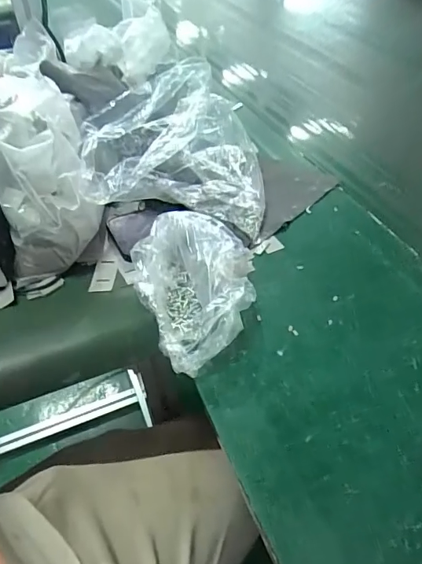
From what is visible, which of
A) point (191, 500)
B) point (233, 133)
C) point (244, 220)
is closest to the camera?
point (191, 500)

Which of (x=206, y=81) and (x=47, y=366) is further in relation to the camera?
(x=206, y=81)

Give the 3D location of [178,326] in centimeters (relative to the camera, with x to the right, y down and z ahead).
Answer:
(-3.2, 4.3, 44.8)

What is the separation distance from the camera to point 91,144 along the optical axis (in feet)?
1.610

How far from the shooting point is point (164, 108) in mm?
558

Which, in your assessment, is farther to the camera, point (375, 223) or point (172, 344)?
point (375, 223)

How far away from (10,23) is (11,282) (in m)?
1.168

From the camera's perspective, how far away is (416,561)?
305 mm

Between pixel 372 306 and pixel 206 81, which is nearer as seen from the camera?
pixel 372 306

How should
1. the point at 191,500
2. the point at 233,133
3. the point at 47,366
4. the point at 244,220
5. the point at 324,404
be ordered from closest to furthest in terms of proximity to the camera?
the point at 324,404, the point at 47,366, the point at 191,500, the point at 244,220, the point at 233,133

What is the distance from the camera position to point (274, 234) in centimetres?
54.9

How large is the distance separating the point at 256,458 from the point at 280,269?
219 millimetres

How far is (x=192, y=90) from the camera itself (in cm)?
52.9

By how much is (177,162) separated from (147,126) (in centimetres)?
6.1

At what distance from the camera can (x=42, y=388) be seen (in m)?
0.423

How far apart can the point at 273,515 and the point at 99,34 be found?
2.379 ft

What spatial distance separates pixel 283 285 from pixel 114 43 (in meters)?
0.553

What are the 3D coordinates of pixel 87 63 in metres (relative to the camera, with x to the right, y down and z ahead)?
(-0.207, -0.364, 0.760)

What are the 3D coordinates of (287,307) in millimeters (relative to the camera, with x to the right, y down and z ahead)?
(77, 27, 468)

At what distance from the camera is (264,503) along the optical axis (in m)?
0.335

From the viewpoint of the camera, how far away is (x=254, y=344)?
1.431 ft

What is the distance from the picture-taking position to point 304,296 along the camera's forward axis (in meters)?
0.477

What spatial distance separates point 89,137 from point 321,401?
1.158 feet
